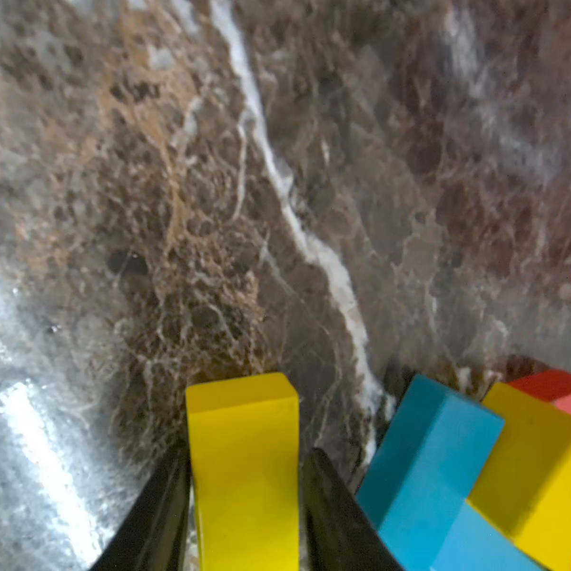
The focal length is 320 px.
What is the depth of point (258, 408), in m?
0.08
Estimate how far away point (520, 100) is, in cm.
10.5
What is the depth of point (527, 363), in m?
0.13
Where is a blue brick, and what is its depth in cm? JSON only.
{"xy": [428, 459], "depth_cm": 10.3}
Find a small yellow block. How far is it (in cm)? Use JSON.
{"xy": [242, 470], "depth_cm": 8.5}
